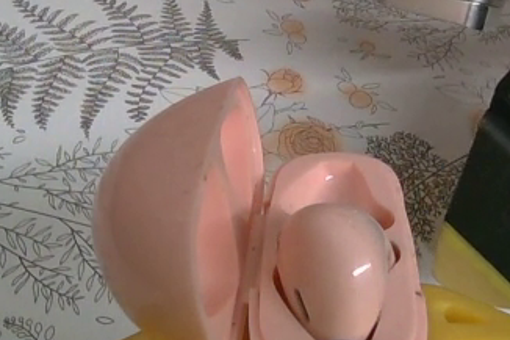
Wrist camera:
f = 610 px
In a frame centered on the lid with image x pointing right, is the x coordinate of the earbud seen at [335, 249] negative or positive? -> Positive
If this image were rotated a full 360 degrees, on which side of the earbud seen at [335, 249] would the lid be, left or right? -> Left
